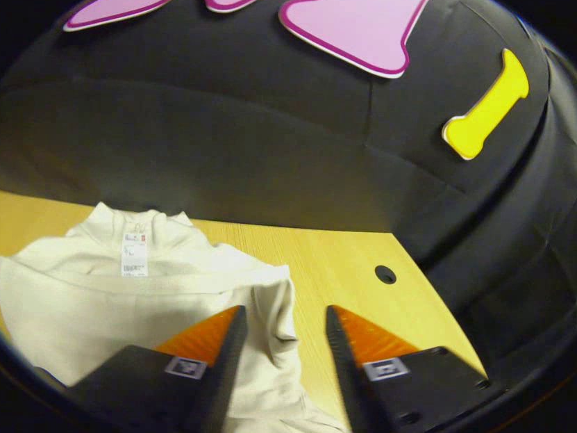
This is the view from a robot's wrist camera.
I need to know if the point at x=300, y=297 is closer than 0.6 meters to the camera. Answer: yes
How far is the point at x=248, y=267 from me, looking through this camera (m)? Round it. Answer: 0.30 meters.
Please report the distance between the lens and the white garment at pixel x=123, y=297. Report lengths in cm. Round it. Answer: Somewhere near 20 centimeters.
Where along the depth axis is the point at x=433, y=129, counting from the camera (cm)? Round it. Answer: The point at x=433, y=129 sits about 23 centimeters away.
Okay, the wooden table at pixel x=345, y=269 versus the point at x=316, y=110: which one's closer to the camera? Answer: I'd say the point at x=316, y=110.
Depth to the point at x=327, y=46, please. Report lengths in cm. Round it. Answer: Its depth is about 13 centimeters.
